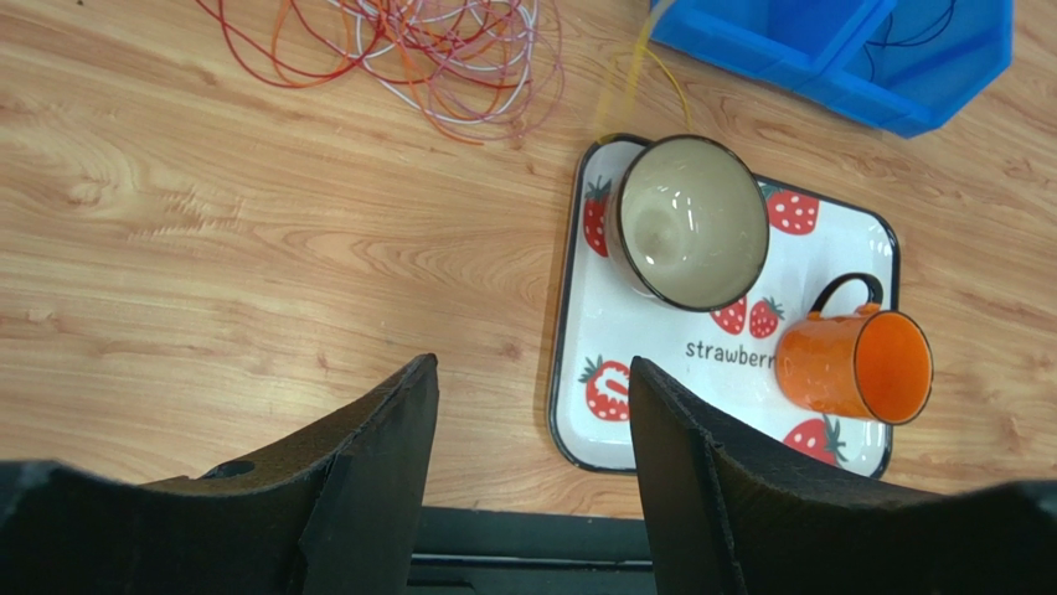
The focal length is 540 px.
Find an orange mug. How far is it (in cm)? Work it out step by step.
Position in the image: (852, 368)
Opposite edges: (818, 411), (904, 314)
Apparent span = sqrt((904 - 818)^2 + (411 - 314)^2) = 130 px
Physical span: about 10.1 cm
Distance from the camera = focal length * physical span / apparent span = 540 * 10.1 / 130 = 42.0 cm
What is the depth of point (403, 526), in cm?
10.8
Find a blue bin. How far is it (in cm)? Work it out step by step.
Position in the image: (717, 36)
Opposite edges: (666, 44), (861, 44)
Apparent span = 861 - 666 = 195 px
Physical span: about 15.9 cm
Distance from the camera = focal length * physical span / apparent span = 540 * 15.9 / 195 = 44.0 cm
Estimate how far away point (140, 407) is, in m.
0.32
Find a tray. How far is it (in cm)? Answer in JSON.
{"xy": [618, 325], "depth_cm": 42.8}
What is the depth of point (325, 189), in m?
0.36
